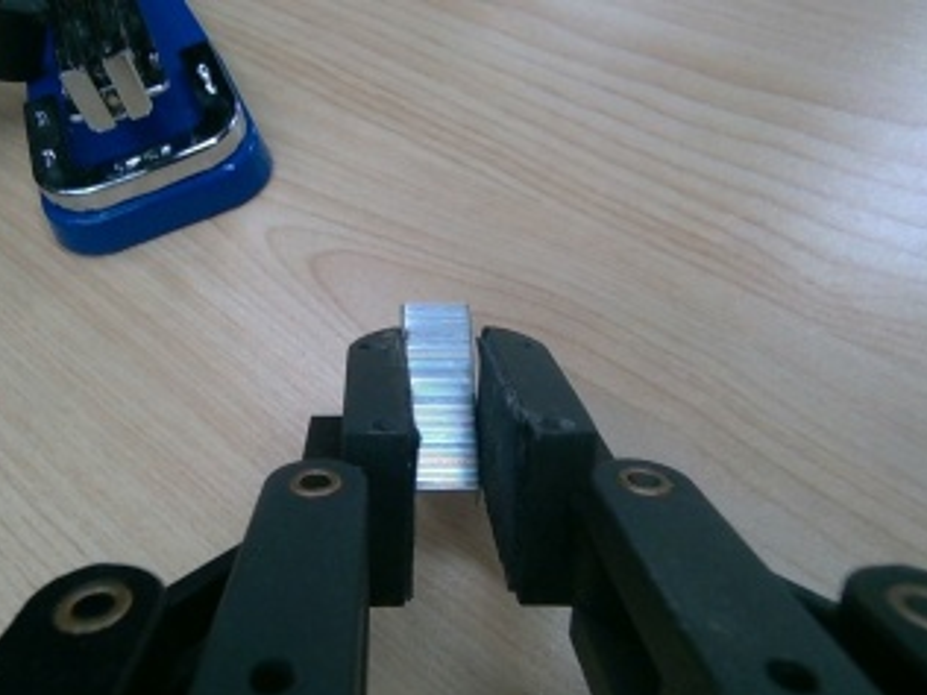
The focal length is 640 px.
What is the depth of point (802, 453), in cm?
11.6
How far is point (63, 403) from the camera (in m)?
0.137
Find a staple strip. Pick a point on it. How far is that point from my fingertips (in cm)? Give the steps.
Where the fingertips would meet: at (442, 388), depth ≈ 11.2 cm
Staple strip: at (441, 397), depth ≈ 9.5 cm
Ahead = object depth - fingertip depth = 9.5 - 11.2 = -1.7 cm
Right of the fingertips ≈ -0.1 cm
Down from the fingertips ≈ 0.0 cm
Distance = √(ahead² + right² + down²) = √((-1.7)² + (-0.1)² + 0.0²) = 1.7 cm
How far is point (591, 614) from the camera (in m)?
0.071
